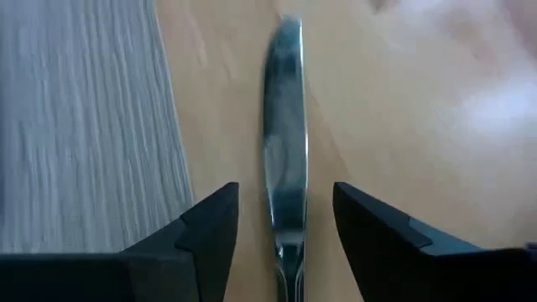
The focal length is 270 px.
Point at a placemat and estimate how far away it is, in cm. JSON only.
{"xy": [80, 117], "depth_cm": 13.7}
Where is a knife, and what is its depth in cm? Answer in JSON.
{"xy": [284, 143], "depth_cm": 12.7}
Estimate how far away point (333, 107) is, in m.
0.140
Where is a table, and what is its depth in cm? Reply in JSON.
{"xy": [403, 100], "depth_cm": 14.2}
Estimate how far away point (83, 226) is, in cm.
12.4
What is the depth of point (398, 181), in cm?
13.1
